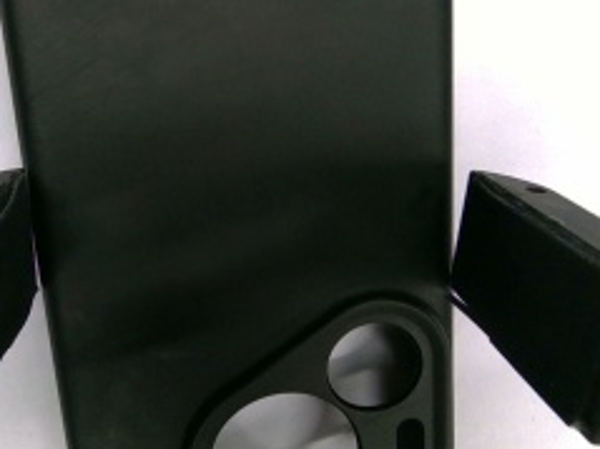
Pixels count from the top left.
the black phone case at pixel [232, 174] z distance from camera = 9 centimetres
the spot at [51, 234] camera distance = 8 centimetres
the spot at [478, 31] to the spot at [159, 43] depth separation = 3 centimetres
closest to lens, the spot at [204, 297] or the spot at [513, 445] = the spot at [204, 297]
depth to the spot at [428, 214] = 10 centimetres
distance camera to the spot at [124, 432] = 9 centimetres
